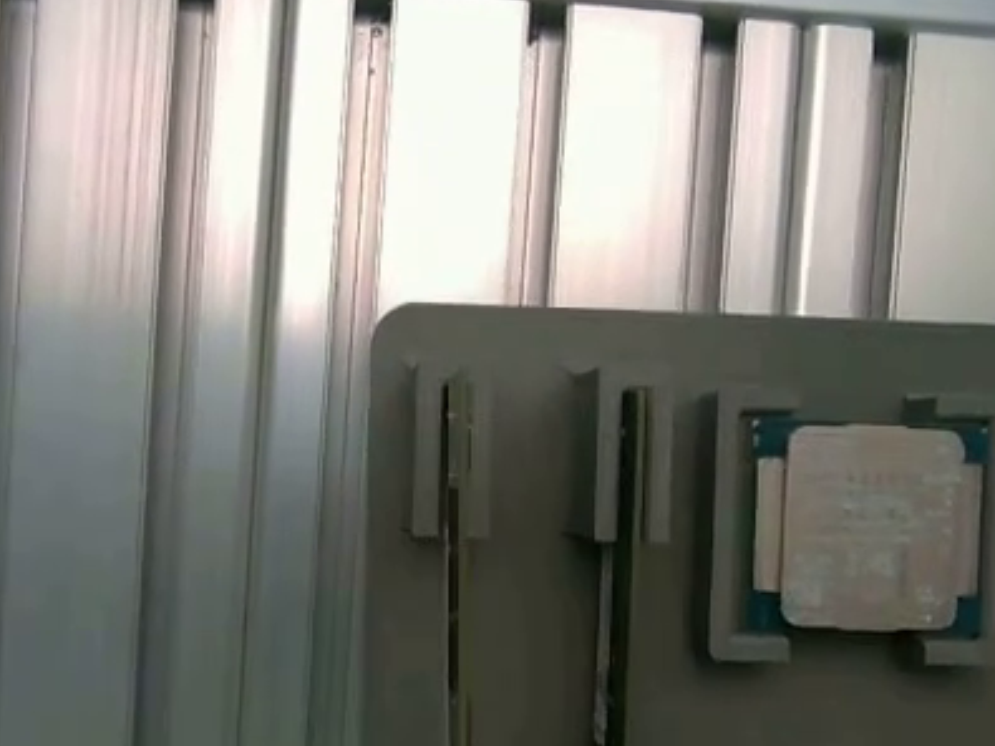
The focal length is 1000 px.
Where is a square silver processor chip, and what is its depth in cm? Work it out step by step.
Location: (882, 500)
Edge pixels: (759, 522), (975, 534)
Size in pixels = sqrt((975 - 759)^2 + (534 - 522)^2) = 216 px
Actual size: about 4.7 cm
Distance from the camera = focal length * actual size / size in pixels = 1000 * 4.7 / 216 = 21.8 cm
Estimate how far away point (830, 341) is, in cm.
22.1
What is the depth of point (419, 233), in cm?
22.5
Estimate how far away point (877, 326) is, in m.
0.223
